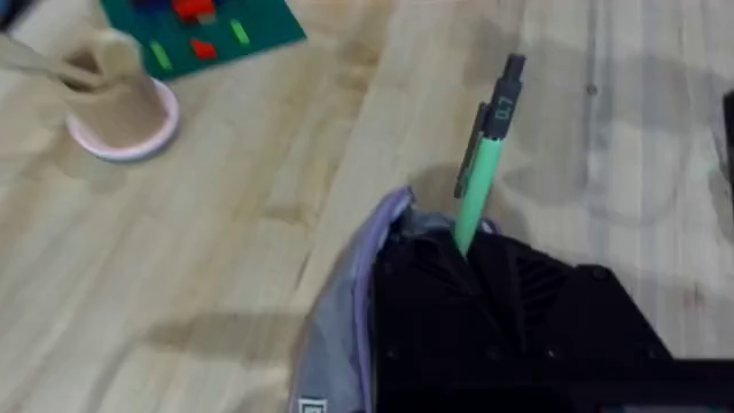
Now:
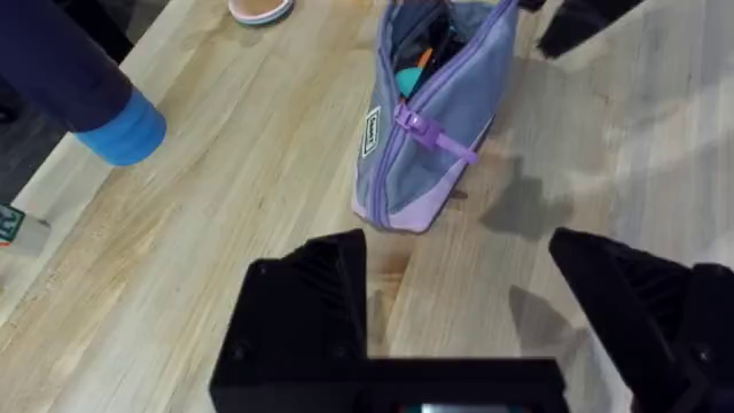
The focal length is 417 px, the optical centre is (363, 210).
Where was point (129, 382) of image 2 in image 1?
out of view
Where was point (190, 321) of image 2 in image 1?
out of view
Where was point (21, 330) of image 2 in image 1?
out of view
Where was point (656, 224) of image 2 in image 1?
out of view
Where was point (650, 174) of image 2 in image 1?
out of view
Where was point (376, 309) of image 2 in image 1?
out of view
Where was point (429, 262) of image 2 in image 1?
out of view
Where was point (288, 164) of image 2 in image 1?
out of view
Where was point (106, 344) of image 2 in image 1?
out of view
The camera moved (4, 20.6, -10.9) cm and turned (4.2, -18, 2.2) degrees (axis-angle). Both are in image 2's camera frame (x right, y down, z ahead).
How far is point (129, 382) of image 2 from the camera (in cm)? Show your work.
Match in image 1: out of view, so can't triangulate
Depth ≈ 32.7 cm
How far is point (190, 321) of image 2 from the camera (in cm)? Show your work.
Match in image 1: out of view, so can't triangulate
Depth ≈ 34.2 cm
